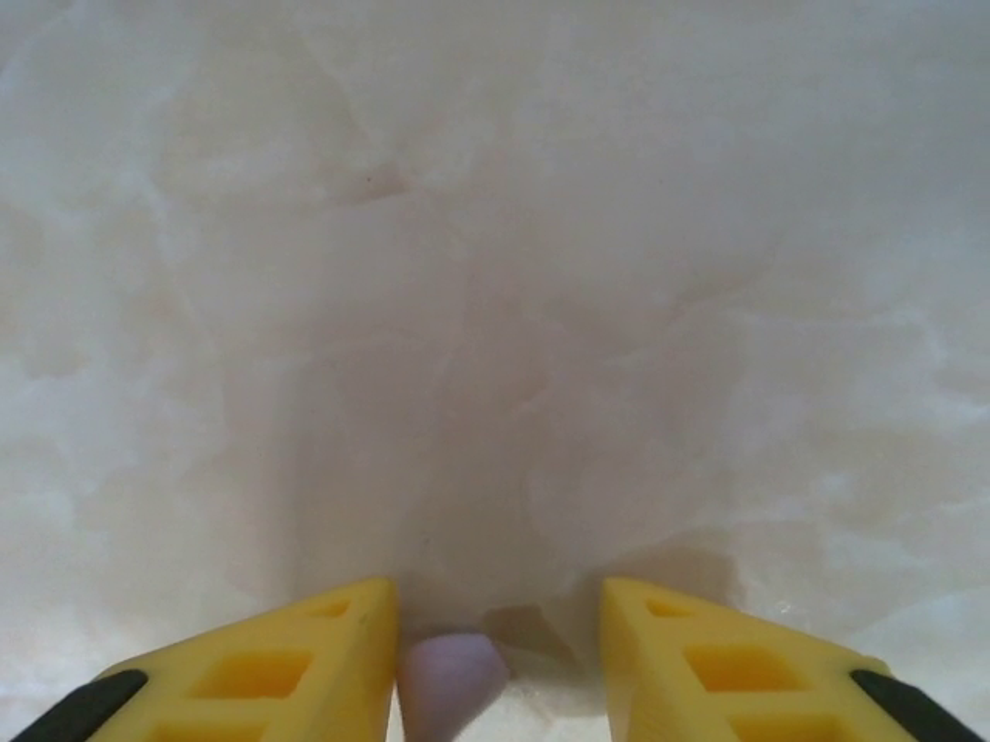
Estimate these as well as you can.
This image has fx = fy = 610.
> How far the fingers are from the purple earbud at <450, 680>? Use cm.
roughly 1.4 centimetres
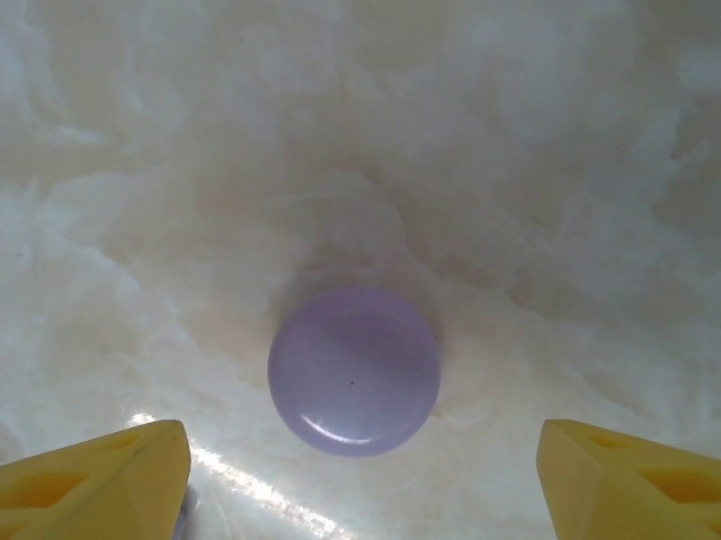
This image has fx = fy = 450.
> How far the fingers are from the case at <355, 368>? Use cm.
roughly 2.8 centimetres
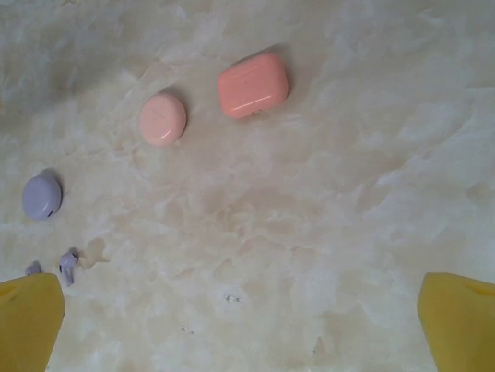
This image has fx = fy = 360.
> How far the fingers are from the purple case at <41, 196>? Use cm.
roughly 36.2 centimetres
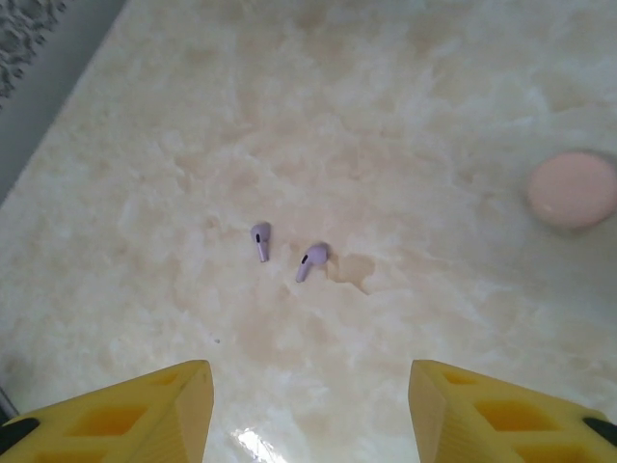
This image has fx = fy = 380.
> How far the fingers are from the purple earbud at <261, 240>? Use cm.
roughly 23.1 centimetres
